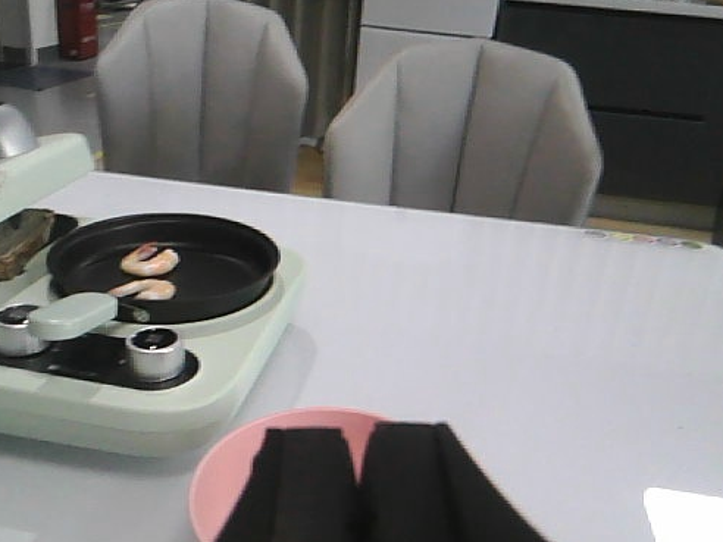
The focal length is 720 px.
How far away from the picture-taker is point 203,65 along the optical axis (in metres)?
1.77

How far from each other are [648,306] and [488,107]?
0.69 metres

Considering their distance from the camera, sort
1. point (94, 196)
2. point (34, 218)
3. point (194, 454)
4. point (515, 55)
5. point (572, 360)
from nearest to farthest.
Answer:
point (194, 454)
point (34, 218)
point (572, 360)
point (94, 196)
point (515, 55)

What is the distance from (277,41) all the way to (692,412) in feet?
4.62

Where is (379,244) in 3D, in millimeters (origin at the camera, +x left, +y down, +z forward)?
(-20, -29, 795)

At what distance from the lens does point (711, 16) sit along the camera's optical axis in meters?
3.08

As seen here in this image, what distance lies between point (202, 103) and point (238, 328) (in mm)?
1422

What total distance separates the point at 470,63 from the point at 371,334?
87.2 cm

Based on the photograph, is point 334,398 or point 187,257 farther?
point 187,257

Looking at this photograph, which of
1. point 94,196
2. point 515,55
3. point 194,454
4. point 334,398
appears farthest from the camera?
point 515,55

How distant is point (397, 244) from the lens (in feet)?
2.62

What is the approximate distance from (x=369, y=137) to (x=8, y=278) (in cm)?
87.7

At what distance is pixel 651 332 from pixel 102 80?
137.5 cm

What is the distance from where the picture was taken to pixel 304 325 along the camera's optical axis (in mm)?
610

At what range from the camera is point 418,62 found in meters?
1.33

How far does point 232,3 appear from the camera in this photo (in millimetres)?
1774

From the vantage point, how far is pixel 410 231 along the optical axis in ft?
2.76

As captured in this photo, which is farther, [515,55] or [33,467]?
[515,55]

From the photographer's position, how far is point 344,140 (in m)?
1.27

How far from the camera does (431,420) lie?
51.4 cm

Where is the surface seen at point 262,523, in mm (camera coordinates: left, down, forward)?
(12, 30, 85)

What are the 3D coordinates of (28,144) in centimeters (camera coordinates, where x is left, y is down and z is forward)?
(23.9, -9.1, 51.8)
